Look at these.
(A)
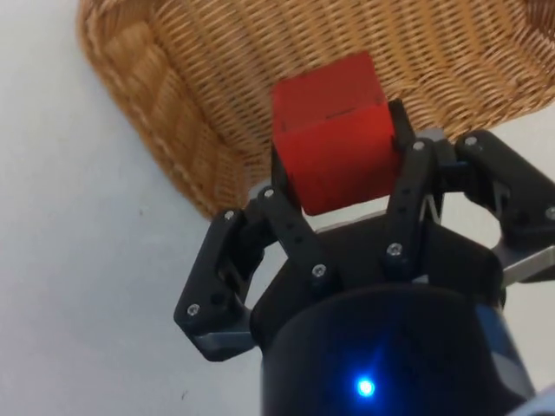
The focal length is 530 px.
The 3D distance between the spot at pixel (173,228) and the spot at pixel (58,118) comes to 12.9 centimetres.
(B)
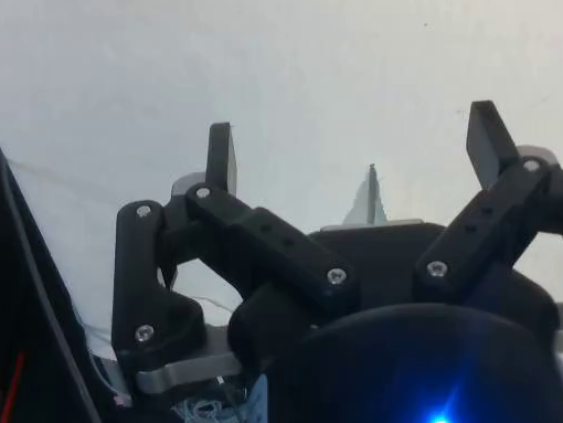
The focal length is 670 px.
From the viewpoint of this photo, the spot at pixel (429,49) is 60.4 centimetres away.
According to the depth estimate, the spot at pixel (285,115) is 65.6 centimetres from the camera.
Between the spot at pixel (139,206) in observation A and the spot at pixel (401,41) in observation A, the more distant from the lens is the spot at pixel (139,206) in observation A.
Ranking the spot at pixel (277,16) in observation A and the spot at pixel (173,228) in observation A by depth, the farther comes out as the spot at pixel (173,228) in observation A.
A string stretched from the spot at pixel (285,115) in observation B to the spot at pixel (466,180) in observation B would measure 21.2 centimetres.
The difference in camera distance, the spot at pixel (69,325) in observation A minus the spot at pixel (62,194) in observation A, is 8.5 centimetres.
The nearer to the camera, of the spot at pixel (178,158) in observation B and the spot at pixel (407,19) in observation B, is the spot at pixel (407,19) in observation B.
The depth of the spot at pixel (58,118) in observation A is 40.0 centimetres.
